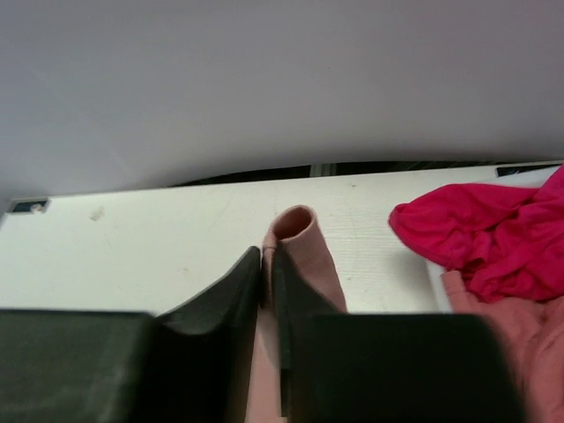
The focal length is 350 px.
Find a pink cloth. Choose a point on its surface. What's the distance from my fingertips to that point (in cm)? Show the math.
Where the fingertips would meet: pixel (267, 255), depth: about 14.9 cm
Pink cloth: pixel (496, 233), depth: about 38.4 cm
Forward = object depth - fingertip depth = 38.4 - 14.9 = 23.5 cm
Right of the fingertips: about 24.7 cm
Down from the fingertips: about 0.3 cm
Distance = sqrt(forward^2 + right^2 + down^2) = sqrt(23.5^2 + 24.7^2 + 0.3^2) = 34.1 cm
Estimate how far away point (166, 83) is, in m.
0.493
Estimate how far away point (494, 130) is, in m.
0.480
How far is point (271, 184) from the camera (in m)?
0.608
